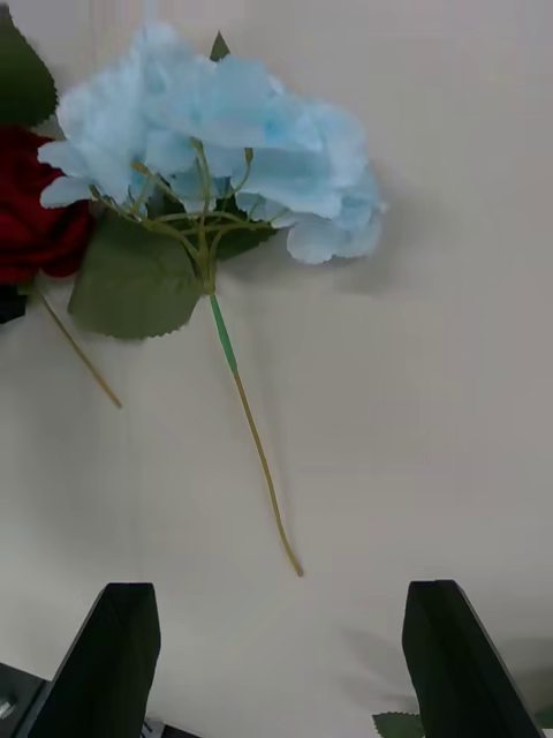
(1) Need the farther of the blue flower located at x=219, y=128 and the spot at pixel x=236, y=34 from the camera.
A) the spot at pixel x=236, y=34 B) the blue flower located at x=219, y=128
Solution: A
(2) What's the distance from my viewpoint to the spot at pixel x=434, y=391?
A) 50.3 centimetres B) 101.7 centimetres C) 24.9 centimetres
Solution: C
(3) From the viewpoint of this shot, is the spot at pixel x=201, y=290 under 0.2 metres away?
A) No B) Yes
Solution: A
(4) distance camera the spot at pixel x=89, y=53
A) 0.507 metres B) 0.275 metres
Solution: B
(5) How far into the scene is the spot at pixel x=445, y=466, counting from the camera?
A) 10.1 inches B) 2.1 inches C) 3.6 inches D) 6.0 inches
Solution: A
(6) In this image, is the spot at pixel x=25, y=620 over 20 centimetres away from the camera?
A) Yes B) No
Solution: A
